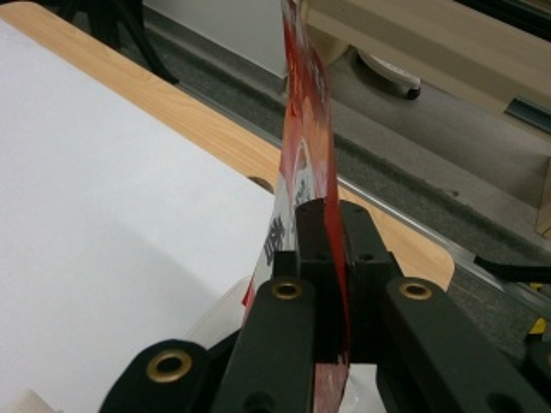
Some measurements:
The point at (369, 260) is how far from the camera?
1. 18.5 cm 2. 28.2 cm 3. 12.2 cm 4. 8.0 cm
4.
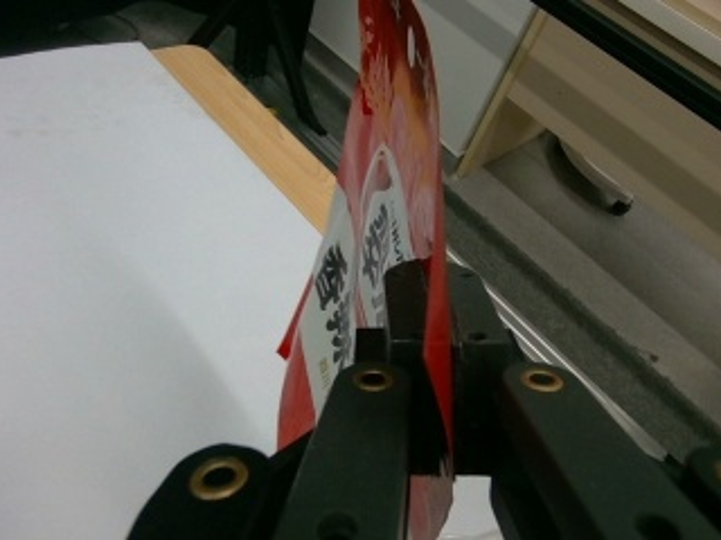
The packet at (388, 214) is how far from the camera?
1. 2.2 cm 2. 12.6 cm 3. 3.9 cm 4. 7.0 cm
2.
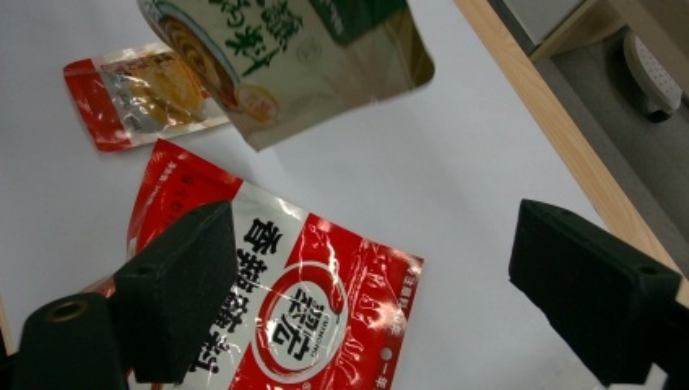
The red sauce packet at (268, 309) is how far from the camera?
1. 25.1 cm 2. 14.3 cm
1.
